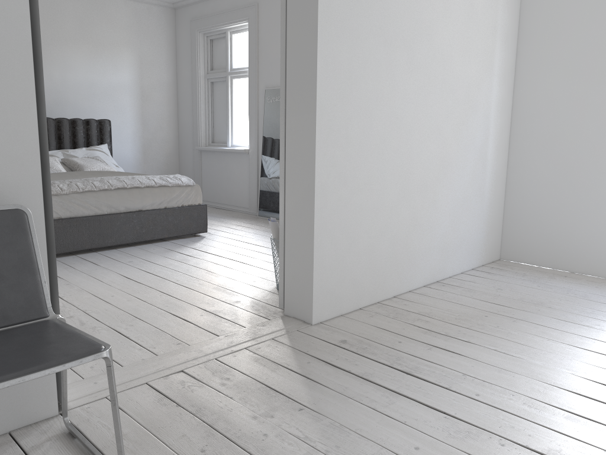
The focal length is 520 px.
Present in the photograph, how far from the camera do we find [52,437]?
5.84 feet

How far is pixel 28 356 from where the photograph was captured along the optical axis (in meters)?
1.34

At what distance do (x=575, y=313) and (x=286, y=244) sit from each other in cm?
176

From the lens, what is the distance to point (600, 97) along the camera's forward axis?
149 inches

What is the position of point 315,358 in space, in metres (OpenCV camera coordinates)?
(0.06, 0.62, 2.44)

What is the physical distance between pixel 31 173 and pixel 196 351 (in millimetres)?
1131

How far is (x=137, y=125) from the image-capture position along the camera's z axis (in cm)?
729

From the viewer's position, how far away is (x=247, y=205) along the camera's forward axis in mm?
6790

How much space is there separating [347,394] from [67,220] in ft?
10.2

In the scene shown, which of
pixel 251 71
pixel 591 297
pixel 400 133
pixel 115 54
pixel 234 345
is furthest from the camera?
pixel 115 54

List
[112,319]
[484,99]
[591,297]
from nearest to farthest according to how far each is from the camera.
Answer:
[112,319] → [591,297] → [484,99]

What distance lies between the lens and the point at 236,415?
6.34ft

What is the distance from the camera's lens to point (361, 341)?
264 centimetres

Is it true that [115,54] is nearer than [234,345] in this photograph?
No

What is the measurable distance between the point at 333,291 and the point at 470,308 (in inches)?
34.5

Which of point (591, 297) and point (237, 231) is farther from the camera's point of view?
point (237, 231)

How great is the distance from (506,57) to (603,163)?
42.2 inches

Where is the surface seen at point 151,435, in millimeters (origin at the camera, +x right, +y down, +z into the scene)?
(-518, 719, 1798)

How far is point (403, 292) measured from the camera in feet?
11.4

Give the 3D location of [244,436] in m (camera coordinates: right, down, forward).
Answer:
(-0.20, 0.72, 1.79)

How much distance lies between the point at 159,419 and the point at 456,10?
3.05 meters

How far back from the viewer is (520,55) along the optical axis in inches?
163
